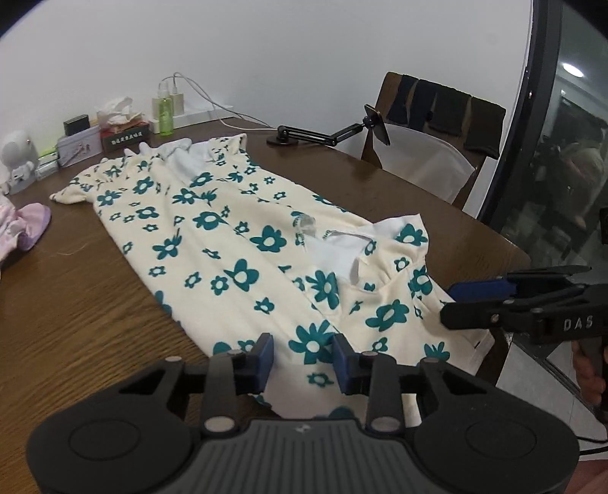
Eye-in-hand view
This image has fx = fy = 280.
Measured from the camera, the closer of pixel (459, 313) and pixel (311, 138) is pixel (459, 313).
Pixel (124, 260) and pixel (455, 177) differ in depth, and the closer of them is pixel (124, 260).
Along the depth axis, pixel (449, 110) lies beyond pixel (146, 329) by 0.45m.
The depth of pixel (219, 192) is 0.28m.
